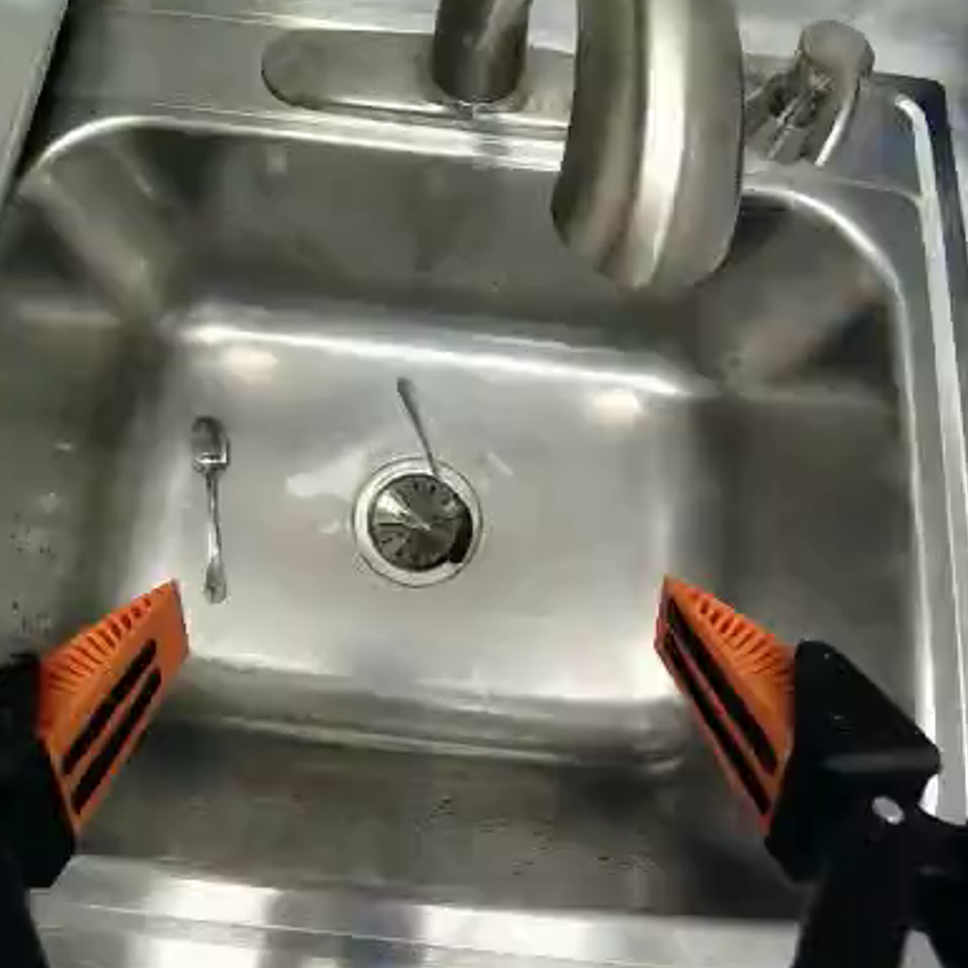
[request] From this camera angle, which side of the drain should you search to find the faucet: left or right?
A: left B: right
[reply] B
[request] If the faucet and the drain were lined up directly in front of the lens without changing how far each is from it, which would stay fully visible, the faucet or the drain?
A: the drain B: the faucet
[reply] B
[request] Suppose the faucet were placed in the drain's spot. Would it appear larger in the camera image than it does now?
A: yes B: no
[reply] B
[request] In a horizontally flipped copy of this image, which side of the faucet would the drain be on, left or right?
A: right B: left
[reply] A
